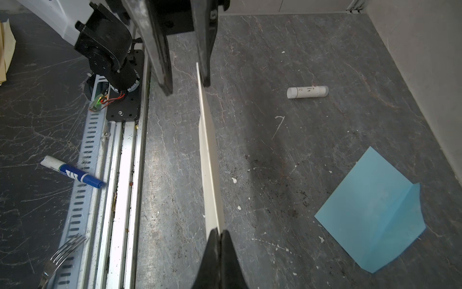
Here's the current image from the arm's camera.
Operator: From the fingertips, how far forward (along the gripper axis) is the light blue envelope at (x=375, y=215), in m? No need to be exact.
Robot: Close to 0.17 meters.
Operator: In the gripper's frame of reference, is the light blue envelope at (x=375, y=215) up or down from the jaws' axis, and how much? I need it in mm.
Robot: The gripper should go 184 millimeters down.
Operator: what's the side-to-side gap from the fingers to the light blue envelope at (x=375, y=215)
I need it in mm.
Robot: 321 millimeters right.
